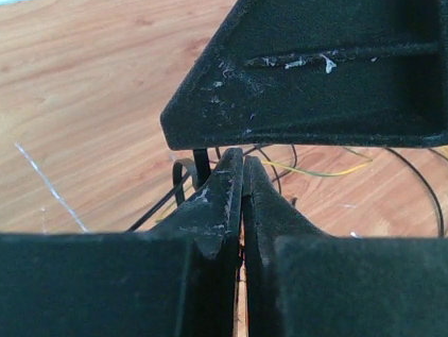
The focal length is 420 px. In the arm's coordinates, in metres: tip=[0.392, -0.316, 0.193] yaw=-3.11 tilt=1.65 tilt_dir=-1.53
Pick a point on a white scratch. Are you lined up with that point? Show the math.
White scratch: at (61, 200)
Where the gripper would land if it went straight down: (241, 162)
Error right in the picture ≈ -0.115 m
Error up in the picture ≈ 0.076 m (measured in the arm's xy plane; from this camera angle, the point appears below the landing spot)
Picture right, in the arm's axes = (cos(yaw), sin(yaw)) = (cos(-3.11), sin(-3.11)) = (-1.000, -0.032)
Picture up, in the arm's axes = (-sin(yaw), cos(yaw)) = (0.032, -1.000)
Move = error right × picture right + error up × picture up = -0.115 × (-1.000, -0.032) + 0.076 × (0.032, -1.000) = (0.117, -0.072) m
Target = tip + move = (0.392, -0.316) + (0.117, -0.072) = (0.509, -0.388) m
Distance to move = √(0.117² + (-0.072)²) = 0.137 m
Lined up (within 0.02 m)? 0.137 ≥ 0.02, so no
